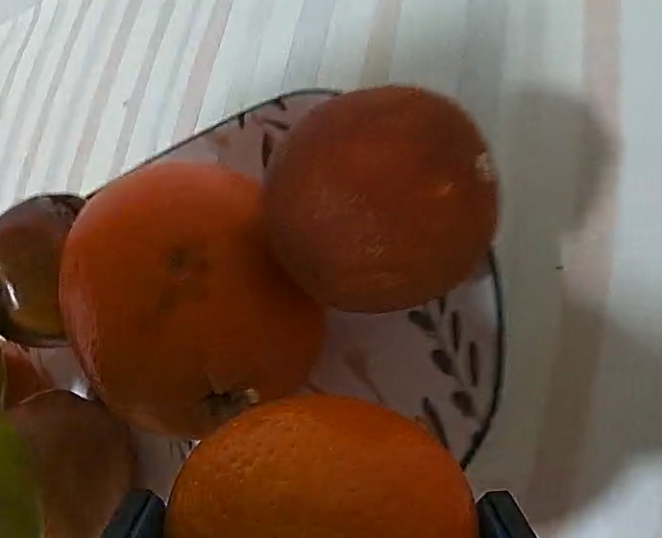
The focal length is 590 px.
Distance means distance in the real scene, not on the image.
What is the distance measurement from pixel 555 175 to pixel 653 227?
0.114ft

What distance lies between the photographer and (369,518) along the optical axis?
3.60 inches

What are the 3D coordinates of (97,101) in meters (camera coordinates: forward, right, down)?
(0.315, -0.132, -0.099)

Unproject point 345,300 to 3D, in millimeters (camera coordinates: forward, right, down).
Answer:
(134, 3, 7)

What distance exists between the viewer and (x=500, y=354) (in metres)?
0.139

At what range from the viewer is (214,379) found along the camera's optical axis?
13.9 centimetres

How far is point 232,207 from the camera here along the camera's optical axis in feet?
0.489

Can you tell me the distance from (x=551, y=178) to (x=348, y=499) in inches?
4.91

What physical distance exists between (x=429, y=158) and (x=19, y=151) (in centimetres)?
32.8

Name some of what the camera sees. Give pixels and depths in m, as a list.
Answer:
- plate (456, 330): 0.159 m

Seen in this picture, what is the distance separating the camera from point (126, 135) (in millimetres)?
290

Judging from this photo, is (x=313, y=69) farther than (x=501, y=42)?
Yes

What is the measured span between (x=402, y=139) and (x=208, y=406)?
0.078 metres

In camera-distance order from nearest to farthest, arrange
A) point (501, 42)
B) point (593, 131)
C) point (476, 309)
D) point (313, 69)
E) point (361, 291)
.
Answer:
1. point (361, 291)
2. point (476, 309)
3. point (593, 131)
4. point (501, 42)
5. point (313, 69)

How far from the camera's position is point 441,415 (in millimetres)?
157

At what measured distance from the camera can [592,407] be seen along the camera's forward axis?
15.3 cm

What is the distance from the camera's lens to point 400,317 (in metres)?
0.180

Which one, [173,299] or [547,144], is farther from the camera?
[547,144]
